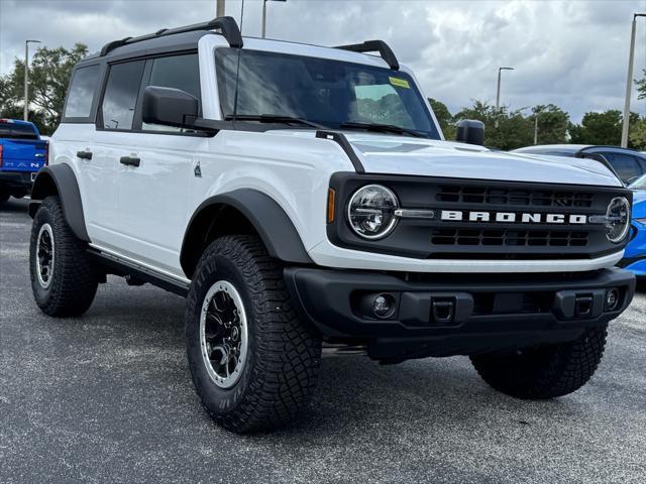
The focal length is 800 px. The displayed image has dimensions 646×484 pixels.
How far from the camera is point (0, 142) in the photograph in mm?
14008

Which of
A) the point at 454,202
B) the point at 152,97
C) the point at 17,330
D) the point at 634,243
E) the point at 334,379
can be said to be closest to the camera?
the point at 454,202

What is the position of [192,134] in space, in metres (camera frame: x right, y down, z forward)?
(-0.71, -0.58, 4.34)

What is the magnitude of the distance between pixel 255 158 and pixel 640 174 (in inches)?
320

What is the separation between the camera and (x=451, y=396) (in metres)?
4.55

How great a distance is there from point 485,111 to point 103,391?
42221mm

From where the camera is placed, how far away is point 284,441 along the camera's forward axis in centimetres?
368

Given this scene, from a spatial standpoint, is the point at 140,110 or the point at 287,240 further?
the point at 140,110

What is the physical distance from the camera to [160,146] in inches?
181

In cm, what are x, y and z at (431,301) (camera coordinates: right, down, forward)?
(44, 24, 327)

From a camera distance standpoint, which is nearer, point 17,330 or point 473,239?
point 473,239

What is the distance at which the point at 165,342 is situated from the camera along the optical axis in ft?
18.2

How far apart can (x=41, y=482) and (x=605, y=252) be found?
2.70 metres

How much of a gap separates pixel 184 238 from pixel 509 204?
1.71 metres

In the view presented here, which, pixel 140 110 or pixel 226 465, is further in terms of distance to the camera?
pixel 140 110

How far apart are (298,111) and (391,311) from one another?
163cm

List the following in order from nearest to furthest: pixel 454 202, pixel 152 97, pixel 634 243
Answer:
pixel 454 202 < pixel 152 97 < pixel 634 243

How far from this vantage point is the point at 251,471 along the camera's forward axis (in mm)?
3314

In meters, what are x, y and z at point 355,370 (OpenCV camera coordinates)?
(0.20, 0.80, 5.02)

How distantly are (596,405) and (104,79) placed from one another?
4.01 m

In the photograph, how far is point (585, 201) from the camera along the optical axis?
147 inches

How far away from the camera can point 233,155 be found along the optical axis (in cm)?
393

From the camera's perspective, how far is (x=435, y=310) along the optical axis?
328 centimetres
